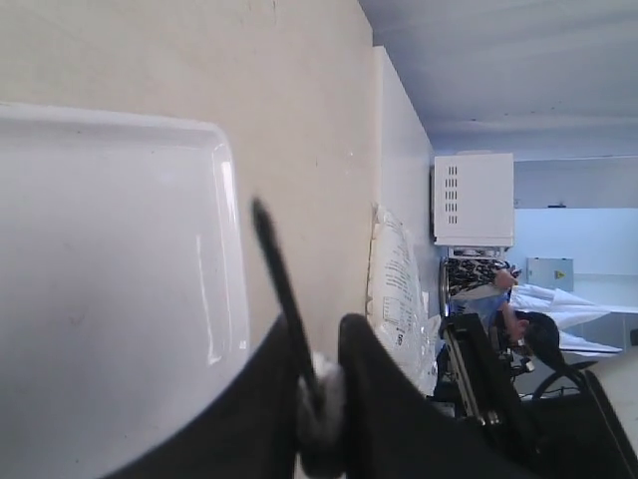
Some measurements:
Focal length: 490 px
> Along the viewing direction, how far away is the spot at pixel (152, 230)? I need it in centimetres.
29.6 centimeters
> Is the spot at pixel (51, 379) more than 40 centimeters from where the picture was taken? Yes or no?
No
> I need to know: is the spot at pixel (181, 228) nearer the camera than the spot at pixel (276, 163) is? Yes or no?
Yes
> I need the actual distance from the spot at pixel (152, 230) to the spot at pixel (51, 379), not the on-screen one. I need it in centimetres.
9.9 centimeters
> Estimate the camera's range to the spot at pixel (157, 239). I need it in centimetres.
29.9 centimeters
